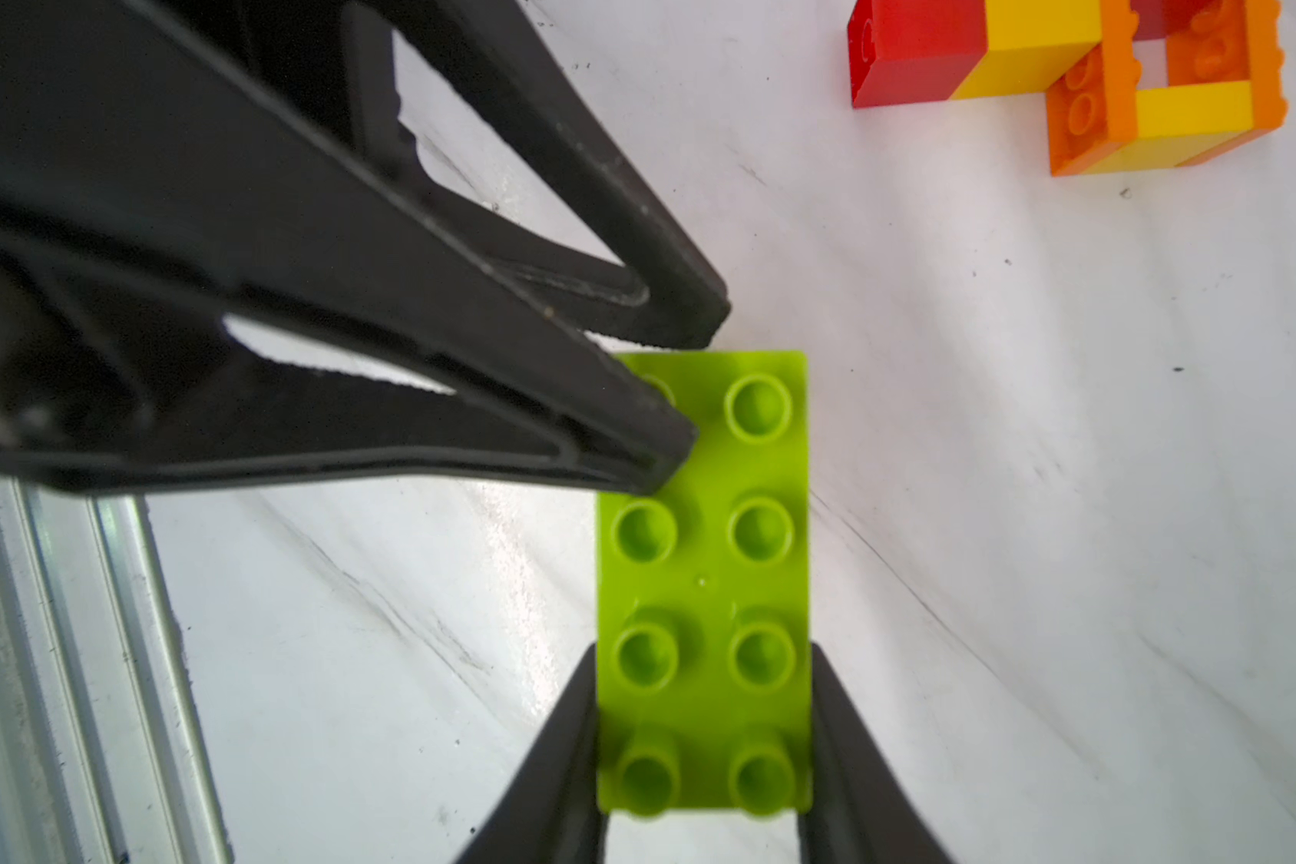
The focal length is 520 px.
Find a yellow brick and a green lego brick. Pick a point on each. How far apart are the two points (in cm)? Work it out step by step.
Yellow brick: pixel (1191, 117), depth ≈ 17.4 cm
Green lego brick: pixel (700, 550), depth ≈ 7.6 cm
Gap across the image ≈ 19.8 cm
Depth gap = 17.4 - 7.6 = 9.8 cm
Total distance = sqrt(gap across the image^2 + depth gap^2) = sqrt(19.8^2 + 9.8^2) = 22.1 cm
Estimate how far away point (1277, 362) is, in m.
0.202
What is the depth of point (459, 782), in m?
0.213
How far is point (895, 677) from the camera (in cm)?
20.6
